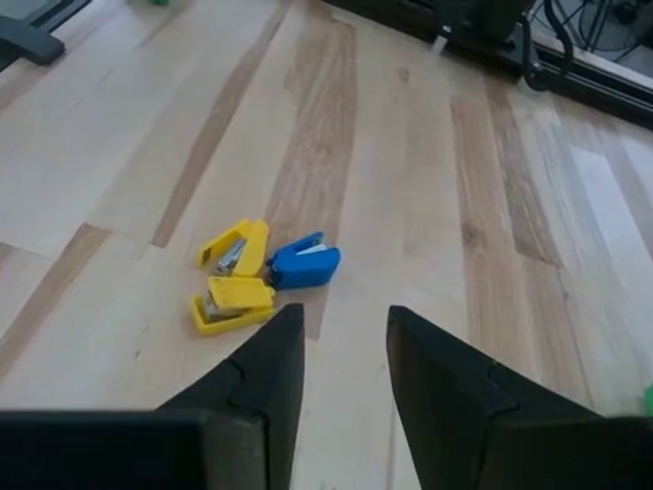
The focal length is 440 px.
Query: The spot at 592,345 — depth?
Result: About 289 mm.
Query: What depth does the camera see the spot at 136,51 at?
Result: About 325 mm.
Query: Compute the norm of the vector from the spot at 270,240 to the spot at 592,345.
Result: About 215 mm.
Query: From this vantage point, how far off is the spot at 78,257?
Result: About 210 mm.
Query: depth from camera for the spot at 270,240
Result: About 256 mm.
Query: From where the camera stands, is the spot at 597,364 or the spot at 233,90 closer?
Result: The spot at 597,364.
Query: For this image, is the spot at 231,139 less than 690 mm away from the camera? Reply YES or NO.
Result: YES.
